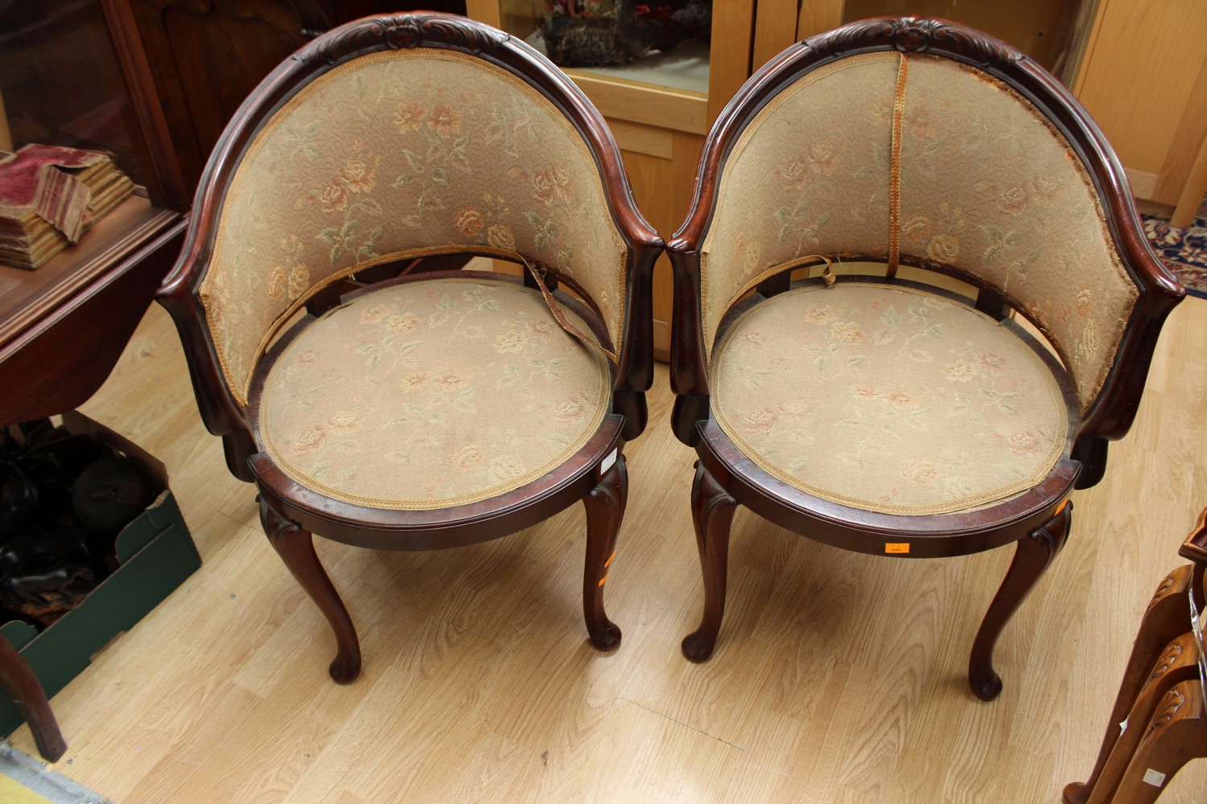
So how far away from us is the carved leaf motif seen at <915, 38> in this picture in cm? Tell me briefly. 158 centimetres, roughly.
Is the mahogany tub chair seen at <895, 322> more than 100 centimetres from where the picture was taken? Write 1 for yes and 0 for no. 1
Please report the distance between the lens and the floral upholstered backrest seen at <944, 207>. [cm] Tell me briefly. 167 centimetres.
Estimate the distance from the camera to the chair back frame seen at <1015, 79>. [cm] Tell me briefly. 156 centimetres, roughly.
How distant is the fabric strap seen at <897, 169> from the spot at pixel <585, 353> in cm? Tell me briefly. roughly 44 centimetres
